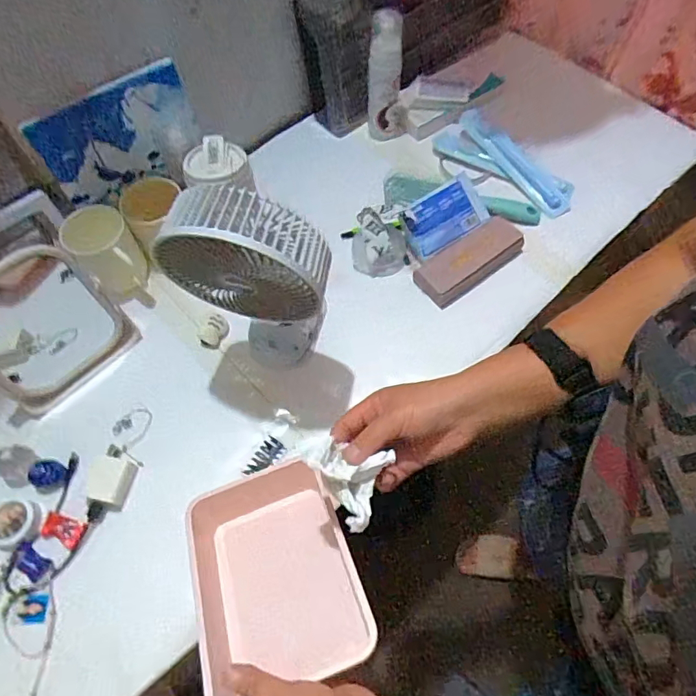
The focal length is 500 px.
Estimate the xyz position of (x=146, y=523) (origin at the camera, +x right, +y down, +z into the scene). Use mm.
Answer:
(-235, 205, 581)

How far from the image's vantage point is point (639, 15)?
81.6 cm

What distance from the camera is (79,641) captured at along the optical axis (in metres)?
0.524

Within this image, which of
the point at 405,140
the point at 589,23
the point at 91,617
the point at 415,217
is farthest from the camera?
the point at 589,23

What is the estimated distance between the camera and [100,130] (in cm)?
68.2

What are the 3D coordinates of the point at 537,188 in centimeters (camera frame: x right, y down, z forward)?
(30.2, -25.5, 79.6)

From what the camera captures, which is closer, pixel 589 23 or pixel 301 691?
pixel 301 691

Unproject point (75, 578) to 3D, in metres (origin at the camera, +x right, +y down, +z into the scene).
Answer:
(-0.301, 0.254, 0.550)

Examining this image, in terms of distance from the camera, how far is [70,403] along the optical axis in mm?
641

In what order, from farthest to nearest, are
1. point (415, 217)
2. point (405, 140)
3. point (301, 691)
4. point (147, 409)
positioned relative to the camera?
point (405, 140) → point (415, 217) → point (147, 409) → point (301, 691)

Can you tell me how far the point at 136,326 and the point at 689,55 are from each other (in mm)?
947

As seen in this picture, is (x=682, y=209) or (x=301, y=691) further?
(x=682, y=209)

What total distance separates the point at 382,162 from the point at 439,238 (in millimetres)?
249

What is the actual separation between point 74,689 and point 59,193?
0.605 metres

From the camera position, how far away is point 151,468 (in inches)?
24.03

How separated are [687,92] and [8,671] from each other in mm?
1223

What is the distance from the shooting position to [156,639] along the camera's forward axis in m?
0.524

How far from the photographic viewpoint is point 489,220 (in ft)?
2.443

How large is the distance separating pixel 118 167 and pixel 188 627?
0.602 meters

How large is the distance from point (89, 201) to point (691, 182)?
0.926m

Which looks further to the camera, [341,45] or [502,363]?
[341,45]

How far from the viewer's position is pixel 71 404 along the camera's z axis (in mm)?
641

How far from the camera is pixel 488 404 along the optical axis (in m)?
0.410
